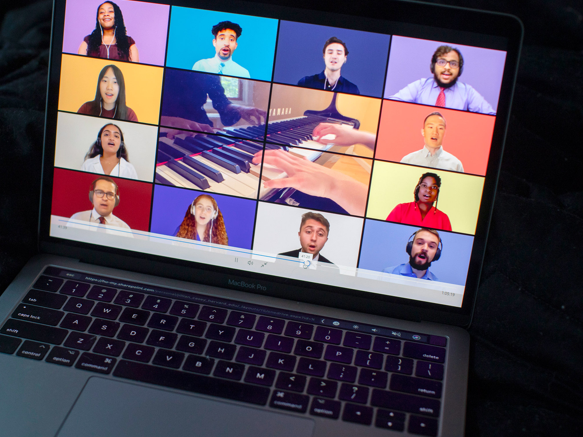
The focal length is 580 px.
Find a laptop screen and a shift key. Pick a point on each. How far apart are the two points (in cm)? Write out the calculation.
Laptop screen: at (275, 141), depth ≈ 37.4 cm
Shift key: at (34, 331), depth ≈ 35.9 cm
Difference in the image plane ≈ 19.2 cm
Depth difference = 37.4 - 35.9 = 1.5 cm
Straight-line distance = sqrt(difference in the image plane^2 + depth difference^2) = sqrt(19.2^2 + 1.5^2) = 19.3 cm
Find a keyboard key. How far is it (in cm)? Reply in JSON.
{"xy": [192, 381], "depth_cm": 33.4}
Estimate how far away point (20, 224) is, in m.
0.430
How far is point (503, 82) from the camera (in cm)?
34.8
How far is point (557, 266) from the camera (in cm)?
36.7
